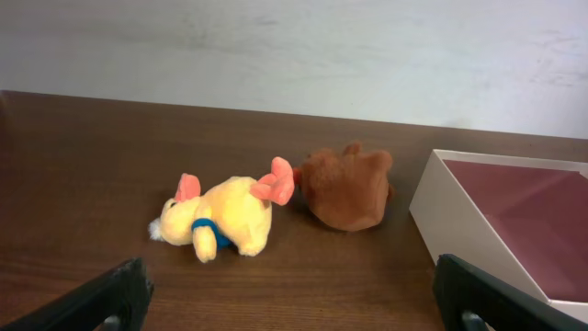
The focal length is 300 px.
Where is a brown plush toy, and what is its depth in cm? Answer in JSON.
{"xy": [342, 179], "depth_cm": 32.8}
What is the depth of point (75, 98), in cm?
59.8
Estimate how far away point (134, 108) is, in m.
0.587
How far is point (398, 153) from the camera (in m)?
0.533
